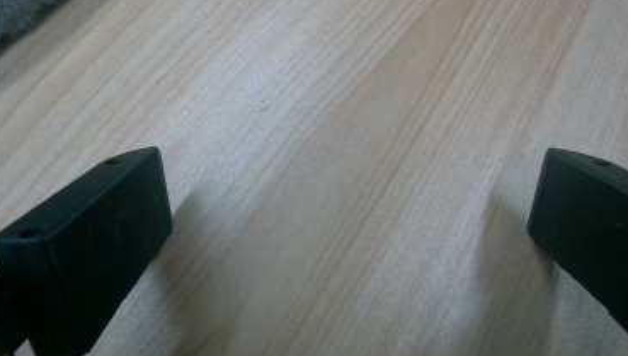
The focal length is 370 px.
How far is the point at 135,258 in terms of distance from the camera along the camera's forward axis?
73mm

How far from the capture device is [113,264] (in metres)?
0.067

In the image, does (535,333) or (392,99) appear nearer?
(535,333)

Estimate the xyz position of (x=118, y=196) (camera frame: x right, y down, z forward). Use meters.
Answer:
(-0.035, 0.003, 0.068)

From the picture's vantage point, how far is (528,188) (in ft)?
0.325

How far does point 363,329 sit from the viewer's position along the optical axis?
8.7 cm

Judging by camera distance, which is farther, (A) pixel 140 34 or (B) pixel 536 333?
(A) pixel 140 34

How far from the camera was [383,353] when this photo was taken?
0.085 meters

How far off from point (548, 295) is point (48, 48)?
0.161 metres

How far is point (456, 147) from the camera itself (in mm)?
104

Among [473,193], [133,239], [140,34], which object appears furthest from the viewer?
[140,34]

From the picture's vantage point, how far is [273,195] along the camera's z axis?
99 mm

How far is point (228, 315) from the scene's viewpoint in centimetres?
8.9

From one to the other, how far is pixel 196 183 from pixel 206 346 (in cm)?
4.1

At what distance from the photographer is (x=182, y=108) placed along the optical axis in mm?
110

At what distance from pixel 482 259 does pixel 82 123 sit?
0.117 meters

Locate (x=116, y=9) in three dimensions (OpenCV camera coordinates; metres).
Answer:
(-0.066, -0.057, 0.124)

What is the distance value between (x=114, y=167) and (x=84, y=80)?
0.059 metres

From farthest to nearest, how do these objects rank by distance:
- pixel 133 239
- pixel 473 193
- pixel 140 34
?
pixel 140 34 > pixel 473 193 > pixel 133 239

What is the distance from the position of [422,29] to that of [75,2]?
0.118 meters

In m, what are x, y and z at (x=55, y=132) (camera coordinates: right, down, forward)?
(-0.074, -0.013, 0.107)

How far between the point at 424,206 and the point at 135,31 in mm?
106
